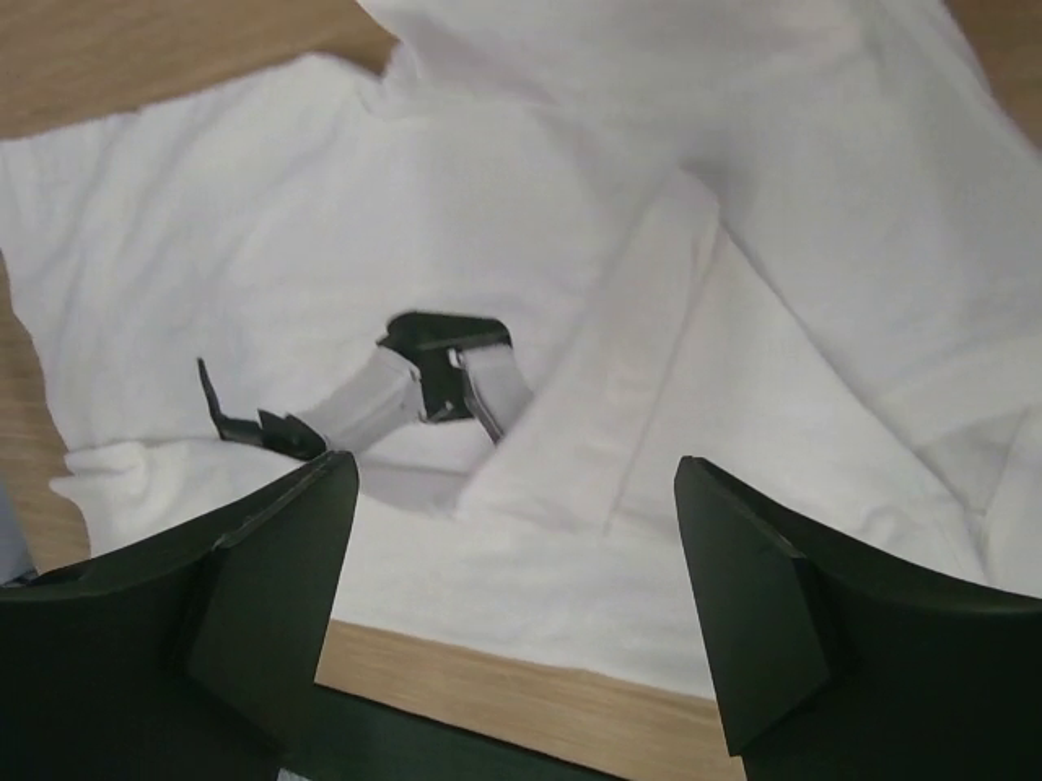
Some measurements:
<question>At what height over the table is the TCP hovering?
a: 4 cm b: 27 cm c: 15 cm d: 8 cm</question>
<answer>c</answer>
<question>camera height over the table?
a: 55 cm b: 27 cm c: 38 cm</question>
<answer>b</answer>
